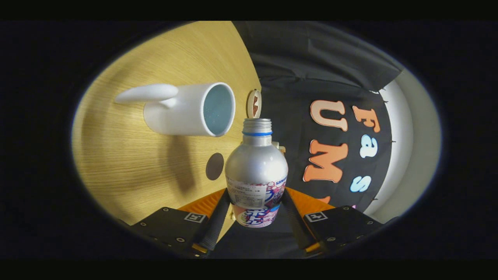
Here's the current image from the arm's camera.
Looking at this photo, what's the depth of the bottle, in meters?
Looks like 0.11 meters.
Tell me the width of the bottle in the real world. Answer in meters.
It's about 0.06 meters across.
